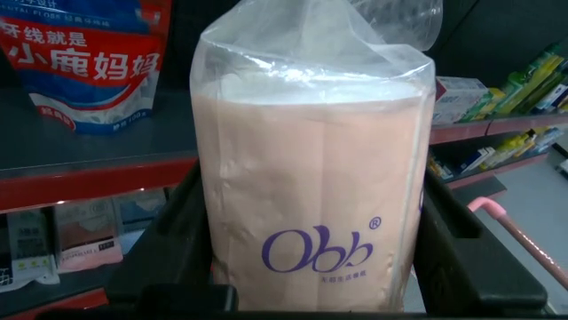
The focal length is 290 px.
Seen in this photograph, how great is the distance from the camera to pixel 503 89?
84.1 centimetres

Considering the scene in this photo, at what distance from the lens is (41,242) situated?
1.901 ft

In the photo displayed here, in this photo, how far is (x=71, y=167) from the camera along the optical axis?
324 millimetres

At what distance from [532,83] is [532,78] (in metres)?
0.03

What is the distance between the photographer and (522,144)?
1341mm

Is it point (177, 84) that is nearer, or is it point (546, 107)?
point (177, 84)

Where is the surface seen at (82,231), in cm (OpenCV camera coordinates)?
(-42.0, 15.0, 60.7)

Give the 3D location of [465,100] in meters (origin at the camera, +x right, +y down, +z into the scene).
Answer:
(0.414, -0.136, 0.654)

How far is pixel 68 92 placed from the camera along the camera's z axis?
315 millimetres

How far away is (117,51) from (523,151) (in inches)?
74.52

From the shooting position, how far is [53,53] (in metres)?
0.28

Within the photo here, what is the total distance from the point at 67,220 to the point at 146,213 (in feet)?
0.50

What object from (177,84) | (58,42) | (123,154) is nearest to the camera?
(58,42)

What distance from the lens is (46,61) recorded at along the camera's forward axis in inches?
11.25

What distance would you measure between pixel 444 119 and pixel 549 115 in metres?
0.75

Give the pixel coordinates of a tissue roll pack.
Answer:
(311, 151)

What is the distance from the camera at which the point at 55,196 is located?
0.32 metres

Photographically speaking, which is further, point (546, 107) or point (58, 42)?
point (546, 107)
